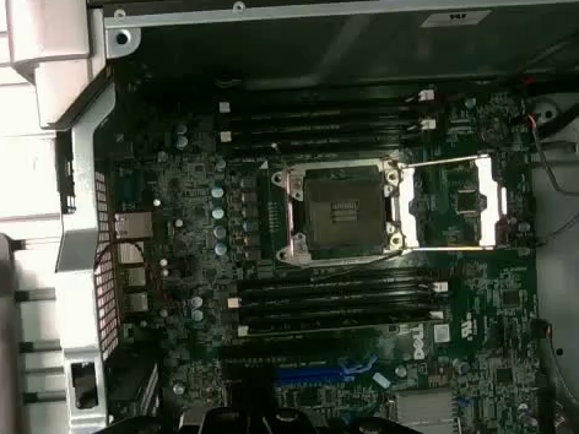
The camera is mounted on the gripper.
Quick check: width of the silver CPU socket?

~0.067 m

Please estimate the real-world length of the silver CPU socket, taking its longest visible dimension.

~0.140 m

